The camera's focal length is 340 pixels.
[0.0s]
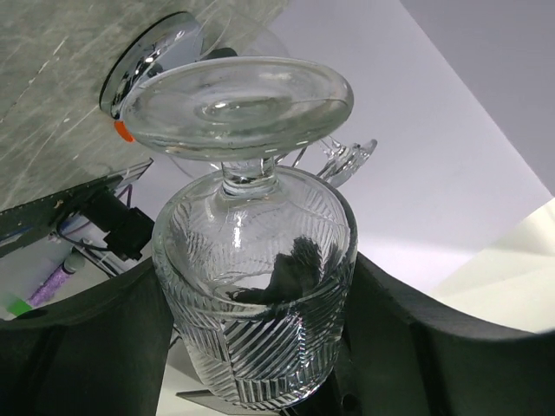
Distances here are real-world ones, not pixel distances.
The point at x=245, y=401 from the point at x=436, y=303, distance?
0.080m

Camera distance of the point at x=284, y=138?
0.085m

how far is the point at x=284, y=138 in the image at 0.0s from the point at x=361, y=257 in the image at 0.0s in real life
0.058m

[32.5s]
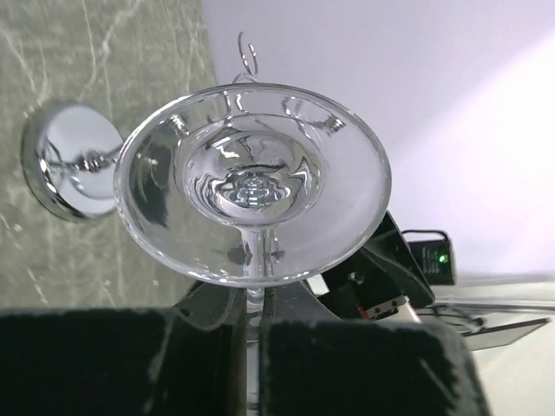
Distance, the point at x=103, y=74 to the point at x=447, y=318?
1.010m

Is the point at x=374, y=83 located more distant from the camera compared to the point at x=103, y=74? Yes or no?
yes

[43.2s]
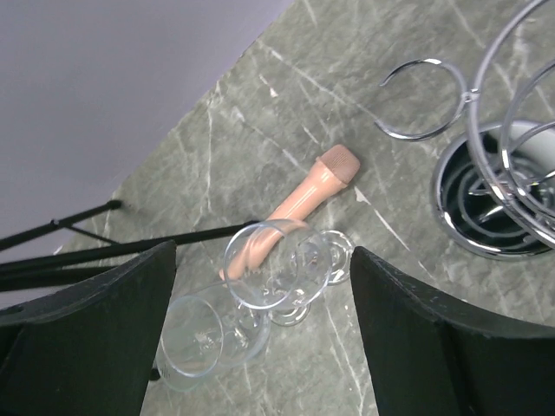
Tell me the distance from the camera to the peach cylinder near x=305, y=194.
0.407m

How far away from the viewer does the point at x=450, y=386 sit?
0.064m

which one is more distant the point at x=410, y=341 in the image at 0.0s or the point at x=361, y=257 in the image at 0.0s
the point at x=361, y=257 in the image at 0.0s

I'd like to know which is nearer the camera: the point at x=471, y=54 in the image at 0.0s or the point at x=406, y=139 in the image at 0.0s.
the point at x=471, y=54 in the image at 0.0s

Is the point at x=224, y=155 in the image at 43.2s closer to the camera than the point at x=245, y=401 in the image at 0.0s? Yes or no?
no

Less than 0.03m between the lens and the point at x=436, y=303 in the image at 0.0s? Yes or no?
no

